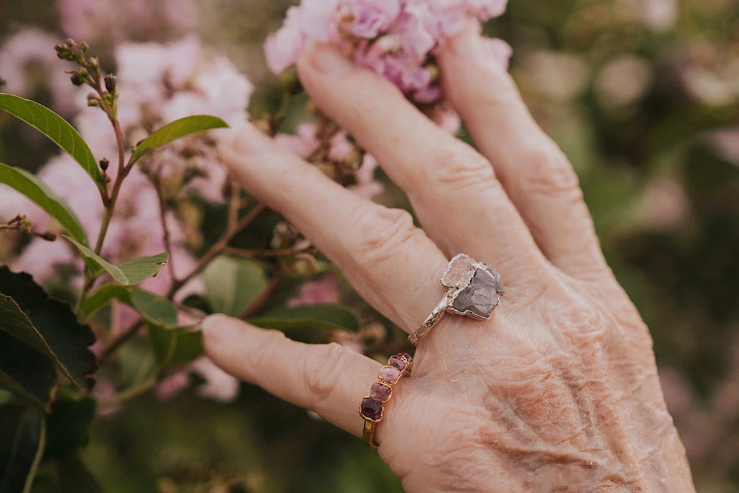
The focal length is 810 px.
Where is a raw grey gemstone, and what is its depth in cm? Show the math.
Position in the image: (478, 295)
Edge pixels: (463, 313), (498, 276)
Span in the image = √((498 - 463)² + (313 - 276)²) = 51 px
Physical span ≈ 1.1 cm
Distance = focal length · physical span / span in the image = 810 · 1.1 / 51 = 17.5 cm
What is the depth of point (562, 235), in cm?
20.4
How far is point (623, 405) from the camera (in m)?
0.194
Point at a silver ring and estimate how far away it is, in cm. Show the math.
Position in the image: (464, 294)
Edge pixels: (408, 341), (493, 268)
Span in the image = √((493 - 408)² + (341 - 268)²) = 112 px
Physical span ≈ 2.5 cm
Distance = focal length · physical span / span in the image = 810 · 2.5 / 112 = 18.1 cm
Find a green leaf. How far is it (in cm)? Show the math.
Position in the image: (308, 318)
Edge pixels: (248, 321), (356, 318)
Span in the image = √((356 - 248)² + (321 - 318)²) = 108 px
Physical span ≈ 2.6 cm
Distance = focal length · physical span / span in the image = 810 · 2.6 / 108 = 19.5 cm
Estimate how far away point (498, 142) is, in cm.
20.6
